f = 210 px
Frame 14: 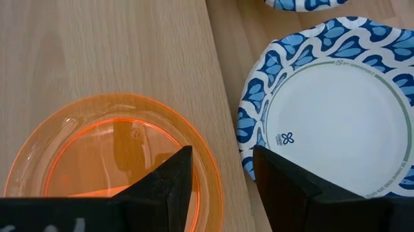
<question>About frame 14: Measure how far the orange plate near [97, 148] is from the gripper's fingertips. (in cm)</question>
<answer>Around 10.9 cm</answer>
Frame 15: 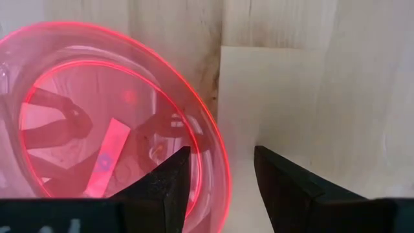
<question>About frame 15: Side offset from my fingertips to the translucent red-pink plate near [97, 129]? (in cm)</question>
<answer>Left: 7.1 cm</answer>
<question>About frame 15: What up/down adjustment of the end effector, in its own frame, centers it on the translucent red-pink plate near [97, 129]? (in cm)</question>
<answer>Up: 0.8 cm</answer>
